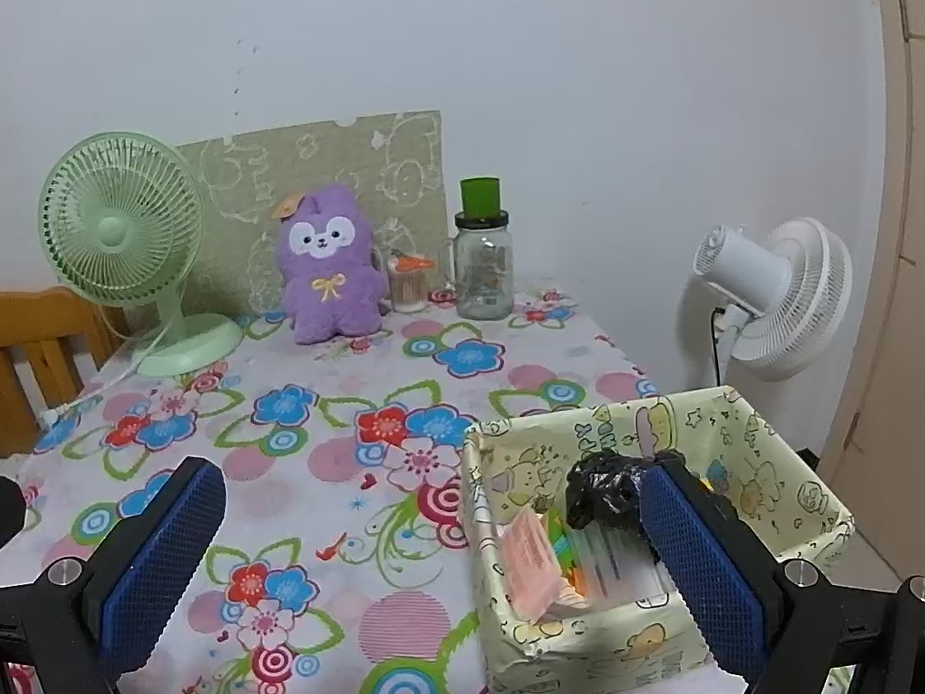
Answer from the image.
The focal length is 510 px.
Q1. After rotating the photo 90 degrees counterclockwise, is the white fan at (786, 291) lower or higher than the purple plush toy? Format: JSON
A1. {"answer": "higher"}

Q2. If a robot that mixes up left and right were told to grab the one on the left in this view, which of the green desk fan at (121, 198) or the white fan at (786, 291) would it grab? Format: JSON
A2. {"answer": "the white fan"}

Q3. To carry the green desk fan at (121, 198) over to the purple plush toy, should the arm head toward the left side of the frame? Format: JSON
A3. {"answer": "no"}

